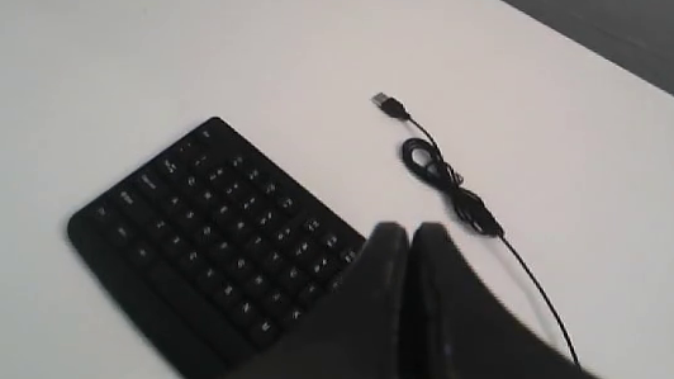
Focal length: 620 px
The gap between the jaw tips and the keyboard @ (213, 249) is about 36.6 cm.
